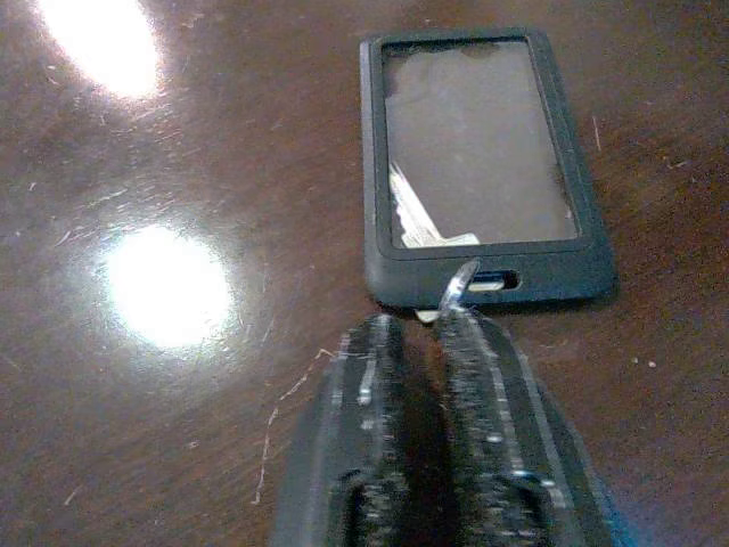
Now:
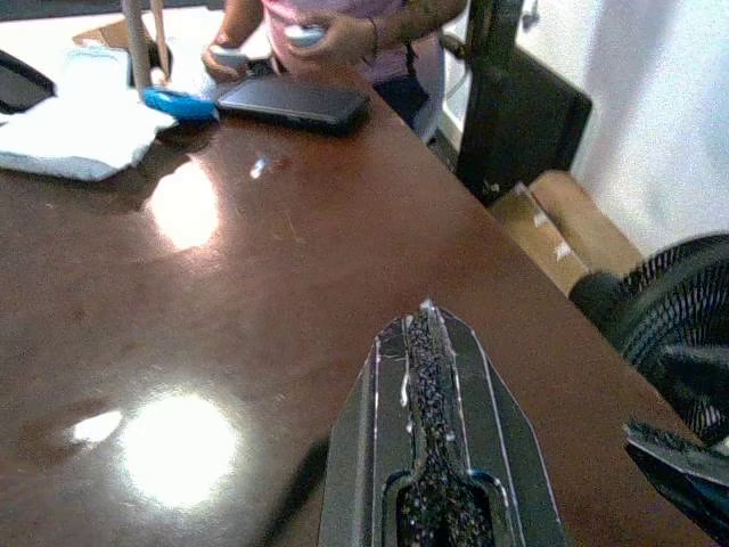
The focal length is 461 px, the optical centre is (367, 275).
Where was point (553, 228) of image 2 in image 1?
out of view
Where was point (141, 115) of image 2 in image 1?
out of view
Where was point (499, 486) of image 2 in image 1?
on the gripper
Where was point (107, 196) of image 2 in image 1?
out of view
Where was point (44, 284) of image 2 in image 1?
out of view
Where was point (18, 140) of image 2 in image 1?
out of view
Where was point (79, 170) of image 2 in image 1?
out of view
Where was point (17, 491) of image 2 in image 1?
out of view
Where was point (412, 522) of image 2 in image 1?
on the gripper
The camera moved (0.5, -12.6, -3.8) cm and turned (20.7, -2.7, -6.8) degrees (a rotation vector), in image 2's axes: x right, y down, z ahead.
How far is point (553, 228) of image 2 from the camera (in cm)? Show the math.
In image 1: out of view, so can't triangulate
Depth by eye ≈ 87.7 cm
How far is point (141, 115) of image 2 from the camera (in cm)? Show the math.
In image 1: out of view, so can't triangulate
Depth by eye ≈ 42.3 cm
